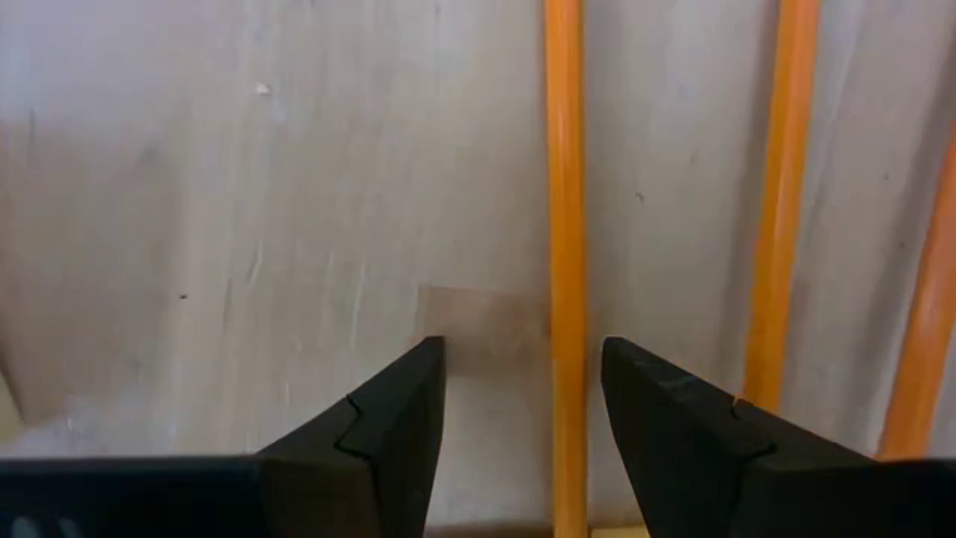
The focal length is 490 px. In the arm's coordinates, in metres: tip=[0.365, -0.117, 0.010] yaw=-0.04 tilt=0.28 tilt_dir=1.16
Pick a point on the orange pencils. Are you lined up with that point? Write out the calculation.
Orange pencils: at (563, 224)
Where the gripper would land: (525, 356)
Gap right in the image ~ 0.007 m
Gap up in the image ~ 0.030 m
Image right, in the arm's axes = (cos(yaw), sin(yaw)) = (cos(-0.04), sin(-0.04)) = (0.999, -0.040)
Image up, in the arm's axes = (-sin(yaw), cos(yaw)) = (0.040, 0.999)
Move = gap right * image right + gap up * image up = 0.007 * (0.999, -0.040) + 0.030 * (0.040, 0.999) = (0.008, 0.030) m
Target = tip + move = (0.365, -0.117) + (0.008, 0.030) = (0.373, -0.087) m
Length of the move = sqrt(0.008**2 + 0.030**2) = 0.031 m
Lined up (within 0.02 m)? 0.031 >= 0.02, so no
